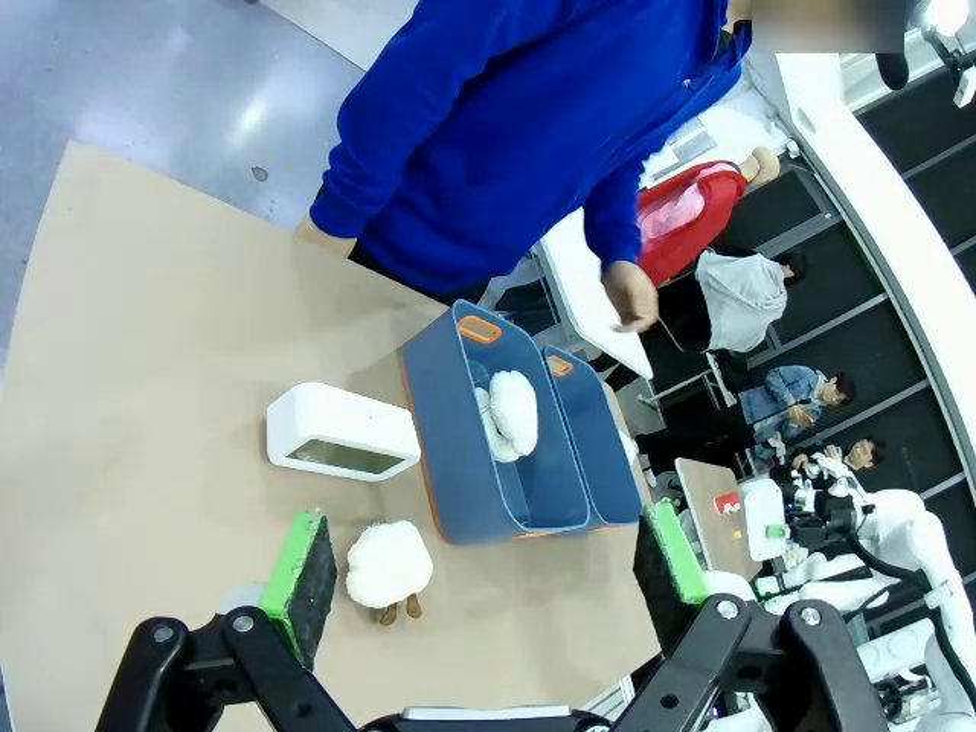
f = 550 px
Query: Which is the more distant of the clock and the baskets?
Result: the baskets
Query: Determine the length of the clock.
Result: roughly 13.8cm
